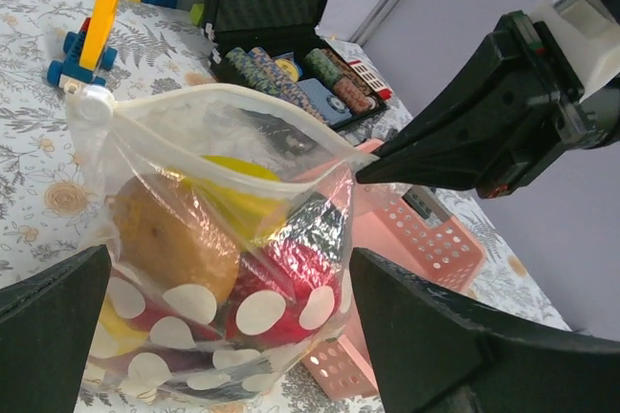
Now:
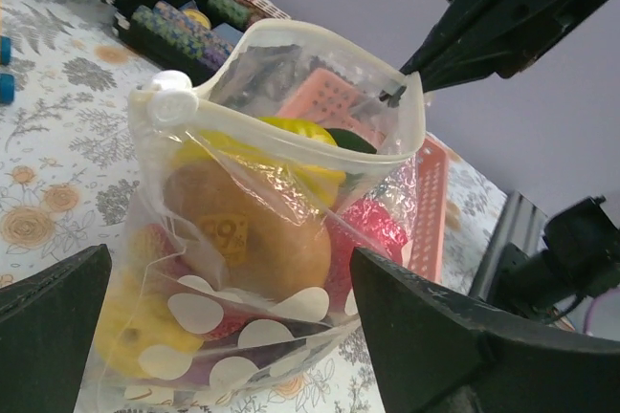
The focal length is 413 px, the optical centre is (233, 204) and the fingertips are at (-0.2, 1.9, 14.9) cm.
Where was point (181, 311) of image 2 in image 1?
[115, 294]
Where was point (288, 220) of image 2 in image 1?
[189, 227]
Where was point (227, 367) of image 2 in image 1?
[145, 361]
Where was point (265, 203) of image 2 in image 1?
[166, 205]
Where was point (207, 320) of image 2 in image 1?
[132, 308]
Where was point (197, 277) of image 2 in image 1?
[126, 264]
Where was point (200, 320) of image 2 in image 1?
[128, 307]
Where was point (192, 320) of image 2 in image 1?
[122, 305]
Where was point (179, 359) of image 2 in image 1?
[108, 340]
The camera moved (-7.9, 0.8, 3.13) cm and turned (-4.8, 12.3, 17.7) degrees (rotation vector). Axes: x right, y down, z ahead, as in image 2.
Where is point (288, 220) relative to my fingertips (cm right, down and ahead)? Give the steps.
Same point in image 1: (189, 227)
Lens distortion: small
With the camera's turn undone = (189, 227) rotated by (4.8, -12.3, -17.7) degrees = (102, 220)
Shift in x = 102 - 288 = -186 px
Pixels from centre = 102 - 233 = -131 px
Depth = (focal length × move right - pixels from centre × move ahead) / shift = (413 × (-7.9) - (-131) × 3.13) / (-186) = (-3262.7 - (-410.03)) / (-186) = -2852.67 / (-186) = 15.3 cm
Right of the camera = (x - centre x) × depth / focal length = (288 - 233) × 15.3 / 413 = 2.0 cm
Down from the camera = (y - centre y) × depth / focal length = (220 - 204) × 15.3 / 413 = 0.6 cm
From the fingertips = (right, down, depth) - fingertips = (2.0, 0.6, 15.3) - (-0.2, 1.9, 14.9) = (2.2, -1.3, 0.4) cm
Between the fingers? maybe
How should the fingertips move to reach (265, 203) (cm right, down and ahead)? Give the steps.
Same point in image 1: (166, 205)
Lens distortion: small
With the camera's turn undone = (166, 205) rotated by (4.8, -12.3, -17.7) degrees = (70, 206)
Shift in x = 70 - 265 = -195 px
Pixels from centre = 70 - 233 = -163 px
Depth = (focal length × move right - pixels from centre × move ahead) / shift = (413 × (-7.9) - (-163) × 3.13) / (-195) = (-3262.7 - (-510.19)) / (-195) = -2752.51 / (-195) = 14.1 cm
Right of the camera = (x - centre x) × depth / focal length = (265 - 233) × 14.1 / 413 = 1.1 cm
Down from the camera = (y - centre y) × depth / focal length = (203 - 204) × 14.1 / 413 = 0.0 cm
From the fingertips = (right, down, depth) - fingertips = (1.1, 0.0, 14.1) - (-0.2, 1.9, 14.9) = (1.3, -1.9, -0.8) cm
Between the fingers? no
